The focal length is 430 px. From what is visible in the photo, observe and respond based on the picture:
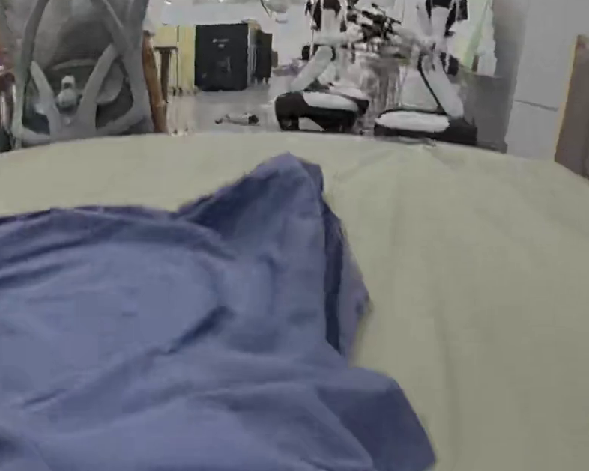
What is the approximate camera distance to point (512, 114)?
2747mm

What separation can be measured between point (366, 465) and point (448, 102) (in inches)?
119.63

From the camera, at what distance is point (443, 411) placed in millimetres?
220

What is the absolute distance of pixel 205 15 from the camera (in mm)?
7124

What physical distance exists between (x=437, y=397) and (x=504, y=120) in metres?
3.15

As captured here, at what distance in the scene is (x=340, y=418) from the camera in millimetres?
172

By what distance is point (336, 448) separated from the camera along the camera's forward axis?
0.16 metres

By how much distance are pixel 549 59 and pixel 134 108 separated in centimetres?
269.1

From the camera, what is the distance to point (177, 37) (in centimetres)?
691.6

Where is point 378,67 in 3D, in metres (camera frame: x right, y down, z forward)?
(0.736, -1.609, 3.841)

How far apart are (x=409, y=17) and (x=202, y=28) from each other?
533.0cm

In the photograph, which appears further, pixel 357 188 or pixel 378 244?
pixel 357 188

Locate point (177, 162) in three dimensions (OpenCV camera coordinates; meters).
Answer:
(-0.206, -0.133, 0.742)

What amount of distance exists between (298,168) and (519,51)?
2932 mm

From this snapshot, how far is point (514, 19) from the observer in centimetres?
265.9

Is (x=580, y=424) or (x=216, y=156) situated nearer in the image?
(x=580, y=424)

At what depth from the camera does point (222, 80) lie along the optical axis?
7.12 m

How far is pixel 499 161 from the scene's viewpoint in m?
0.91

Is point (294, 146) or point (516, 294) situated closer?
point (516, 294)

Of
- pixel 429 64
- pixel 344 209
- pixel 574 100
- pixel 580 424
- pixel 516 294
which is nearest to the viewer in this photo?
pixel 580 424

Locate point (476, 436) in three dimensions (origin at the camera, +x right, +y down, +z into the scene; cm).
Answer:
(10.1, 10.8, 20.2)

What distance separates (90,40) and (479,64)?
2.98 meters

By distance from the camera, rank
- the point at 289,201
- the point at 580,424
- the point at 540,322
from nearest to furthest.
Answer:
the point at 580,424 → the point at 540,322 → the point at 289,201
